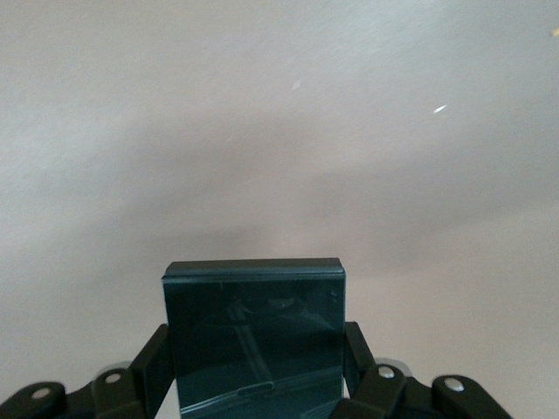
**How far away does the black phone near 253,340 sit from the point where this was shot?
Options: 24.5 cm | 13.4 cm**
13.4 cm

**Is the spot at pixel 71,62 further back in the scene than the spot at pixel 430,205?
Options: No | Yes**
No

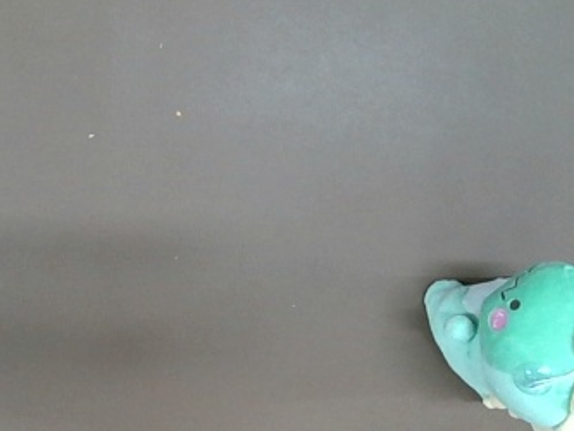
**How far away does the spot at pixel 224,400 sit from the point where this was shot?
Options: 65.0 cm | 276.2 cm | 134.0 cm**
65.0 cm

